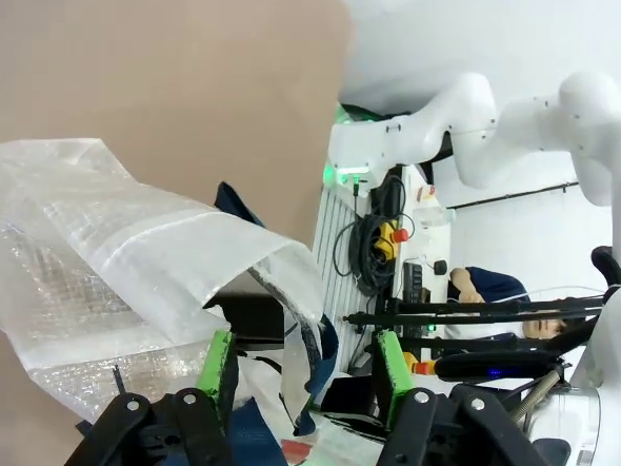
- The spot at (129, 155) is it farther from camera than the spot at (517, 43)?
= no
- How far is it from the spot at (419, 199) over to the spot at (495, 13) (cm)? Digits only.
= 66.2
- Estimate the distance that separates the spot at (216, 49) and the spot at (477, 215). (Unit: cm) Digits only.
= 196.7
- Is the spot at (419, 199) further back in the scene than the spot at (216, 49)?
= yes
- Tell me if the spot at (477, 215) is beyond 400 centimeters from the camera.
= no
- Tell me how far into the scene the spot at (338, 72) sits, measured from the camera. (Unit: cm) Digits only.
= 65.9
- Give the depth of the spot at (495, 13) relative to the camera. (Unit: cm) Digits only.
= 96.5
